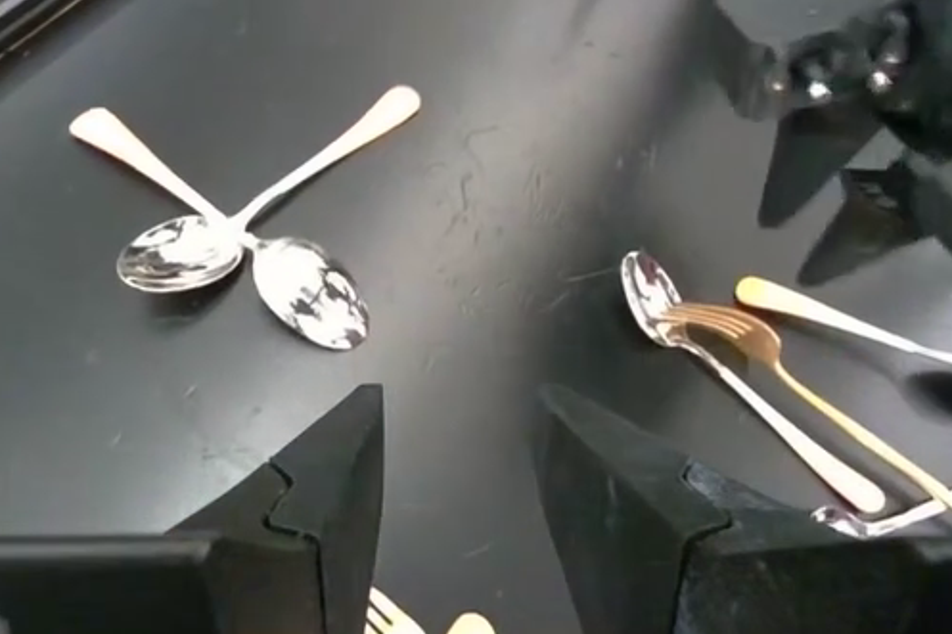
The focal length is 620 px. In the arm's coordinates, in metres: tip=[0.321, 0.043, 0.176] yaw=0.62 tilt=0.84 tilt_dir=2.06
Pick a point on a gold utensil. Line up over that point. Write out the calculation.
Gold utensil: at (389, 615)
Where the gripper would land: (365, 540)
Error right in the image ≈ 0.011 m
Error up in the image ≈ -0.029 m
Image right, in the arm's axes = (cos(yaw), sin(yaw)) = (cos(0.62), sin(0.62)) = (0.814, 0.581)
Image up, in the arm's axes = (-sin(yaw), cos(yaw)) = (-0.581, 0.814)
Move = error right · image right + error up · image up = 0.011 · (0.814, 0.581) + (-0.029) · (-0.581, 0.814) = (0.026, -0.017) m
New position = tip + move = (0.321, 0.043) + (0.026, -0.017) = (0.347, 0.026) m
Distance to move = √(0.026² + (-0.017)²) = 0.031 m
Already lined up (within 0.02 m)? 0.031 ≥ 0.02, so no
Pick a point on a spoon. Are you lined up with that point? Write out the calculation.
Spoon: at (650, 288)
Where the gripper would land: (365, 540)
Error right in the image ≈ 0.151 m
Error up in the image ≈ 0.133 m
Image right, in the arm's axes = (cos(yaw), sin(yaw)) = (cos(0.62), sin(0.62)) = (0.814, 0.581)
Image up, in the arm's axes = (-sin(yaw), cos(yaw)) = (-0.581, 0.814)
Move = error right · image right + error up · image up = 0.151 · (0.814, 0.581) + 0.133 · (-0.581, 0.814) = (0.046, 0.196) m
New position = tip + move = (0.321, 0.043) + (0.046, 0.196) = (0.367, 0.239) m
Distance to move = √(0.046² + 0.196²) = 0.201 m
Lined up (within 0.02 m)? 0.201 ≥ 0.02, so no
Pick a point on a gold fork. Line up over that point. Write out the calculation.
Gold fork: at (717, 318)
Where the gripper would land: (365, 540)
Error right in the image ≈ 0.182 m
Error up in the image ≈ 0.112 m
Image right, in the arm's axes = (cos(yaw), sin(yaw)) = (cos(0.62), sin(0.62)) = (0.814, 0.581)
Image up, in the arm's axes = (-sin(yaw), cos(yaw)) = (-0.581, 0.814)
Move = error right · image right + error up · image up = 0.182 · (0.814, 0.581) + 0.112 · (-0.581, 0.814) = (0.083, 0.197) m
New position = tip + move = (0.321, 0.043) + (0.083, 0.197) = (0.404, 0.240) m
Distance to move = √(0.083² + 0.197²) = 0.214 m
Already lined up (within 0.02 m)? 0.214 ≥ 0.02, so no
